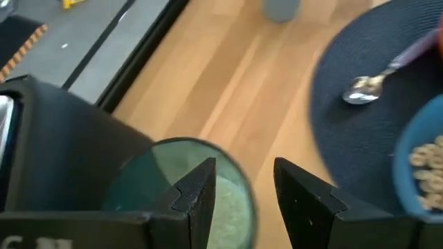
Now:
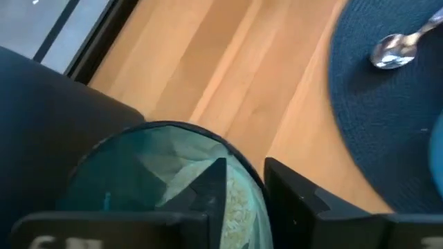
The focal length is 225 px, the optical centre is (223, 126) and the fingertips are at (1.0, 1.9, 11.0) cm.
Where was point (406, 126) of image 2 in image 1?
[377, 152]
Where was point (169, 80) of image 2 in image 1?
[177, 114]
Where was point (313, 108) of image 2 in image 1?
[298, 137]
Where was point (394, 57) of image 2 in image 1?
[362, 95]
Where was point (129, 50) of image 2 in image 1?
[146, 89]
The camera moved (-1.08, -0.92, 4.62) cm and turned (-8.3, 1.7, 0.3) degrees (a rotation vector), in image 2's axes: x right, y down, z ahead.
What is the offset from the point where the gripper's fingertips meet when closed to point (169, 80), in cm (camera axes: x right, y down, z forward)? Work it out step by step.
Same point in image 1: (177, 114)
Lens distortion: small
Without the rotation = (177, 114) rotated by (8.3, -1.7, -0.3) degrees = (169, 81)
Parallax in y = 81 - 80 = 1 px, too small to triangulate
Depth ≈ 27.2 cm
Right of the camera = (x - centre x) × depth / focal length = (169 - 223) × 27.2 / 225 = -6.5 cm
Down from the camera = (y - centre y) × depth / focal length = (80 - 126) × 27.2 / 225 = -5.6 cm
From the fingertips = (right, down, depth) - fingertips = (-6.5, -5.6, 27.2) - (1.0, 1.9, 11.0) = (-7.5, -7.5, 16.2) cm
If I closed now, would that point be between the fingertips? no
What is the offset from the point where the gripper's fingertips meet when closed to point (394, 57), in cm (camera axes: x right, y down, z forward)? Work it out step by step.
Same point in image 1: (362, 95)
Lens distortion: small
Without the rotation = (362, 95) rotated by (8.3, -1.7, -0.3) degrees = (357, 61)
Parallax in x = 357 - 394 = -37 px
Pixels from centre = 357 - 223 = 134 px
Depth = (focal length × move right - pixels from centre × move ahead) / parallax = (225 × (-1.08) - 134 × 4.62) / (-37) = (-243 - 619.08) / (-37) = -862.08 / (-37) = 23.3 cm
Right of the camera ≈ 17.9 cm
Down from the camera ≈ -7.3 cm
From the fingertips = (right, down, depth) - fingertips = (17.9, -7.3, 23.3) - (1.0, 1.9, 11.0) = (16.9, -9.2, 12.3) cm
If I closed now, would that point be between the fingertips? no
